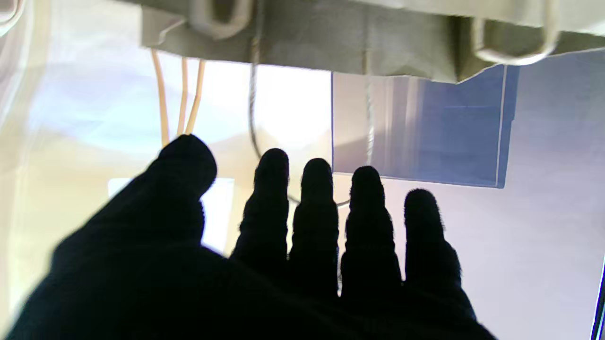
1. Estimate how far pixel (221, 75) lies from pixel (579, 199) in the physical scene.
74.0 cm
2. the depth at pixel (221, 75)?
52.9 cm
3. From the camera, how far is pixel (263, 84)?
52.3 cm
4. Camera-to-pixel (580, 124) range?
46.5 cm
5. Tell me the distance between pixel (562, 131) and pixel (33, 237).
104.4 cm
